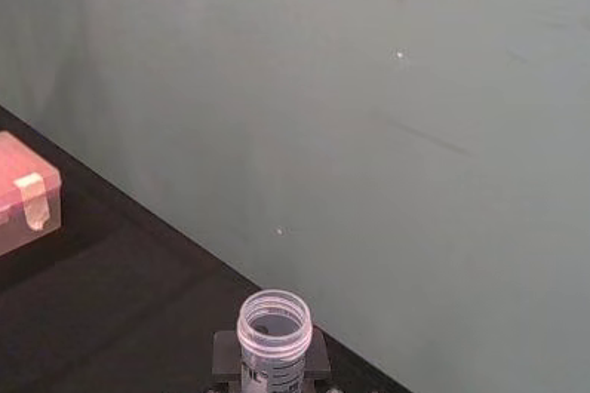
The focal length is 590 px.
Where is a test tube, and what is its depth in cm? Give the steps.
Position in the image: (276, 328)
Endpoints: (242, 378), (301, 378)
Size in the image = 301 - 242 = 59 px
Physical size ~ 1.4 cm
Depth = focal length * physical size / size in the image = 590 * 1.4 / 59 = 14.0 cm
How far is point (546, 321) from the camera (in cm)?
67.3
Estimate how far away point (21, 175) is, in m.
0.432
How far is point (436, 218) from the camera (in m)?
0.724
